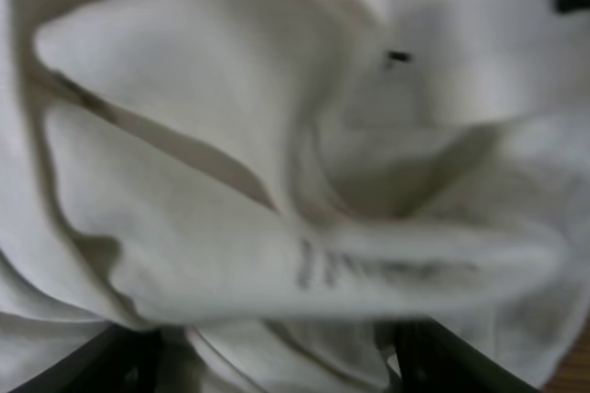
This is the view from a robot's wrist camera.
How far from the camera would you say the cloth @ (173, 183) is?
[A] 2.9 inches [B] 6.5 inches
A
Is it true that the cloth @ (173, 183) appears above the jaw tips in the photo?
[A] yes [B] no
A
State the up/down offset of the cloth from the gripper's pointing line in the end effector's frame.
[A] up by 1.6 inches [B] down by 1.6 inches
A
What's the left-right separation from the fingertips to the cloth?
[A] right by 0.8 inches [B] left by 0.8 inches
B
